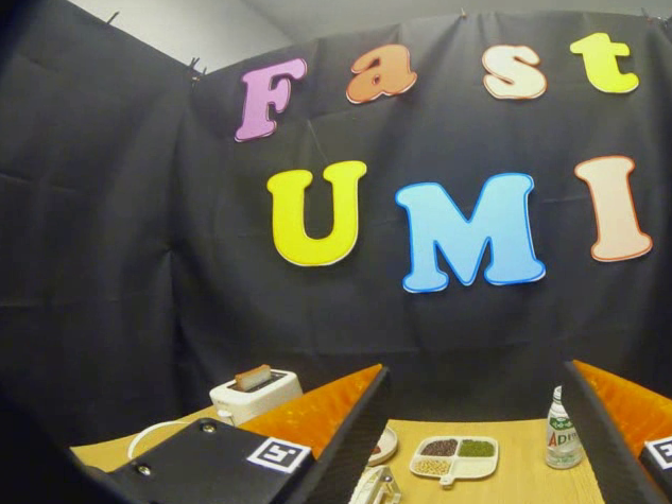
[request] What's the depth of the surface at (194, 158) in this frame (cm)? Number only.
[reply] 113.7
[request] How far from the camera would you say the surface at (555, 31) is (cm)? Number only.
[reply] 66.7
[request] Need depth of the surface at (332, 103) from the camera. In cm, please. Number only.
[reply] 92.5
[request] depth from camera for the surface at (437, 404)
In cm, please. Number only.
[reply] 78.2
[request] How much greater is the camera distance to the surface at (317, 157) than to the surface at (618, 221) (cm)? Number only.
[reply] 33.1
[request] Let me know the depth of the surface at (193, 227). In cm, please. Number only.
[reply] 111.0
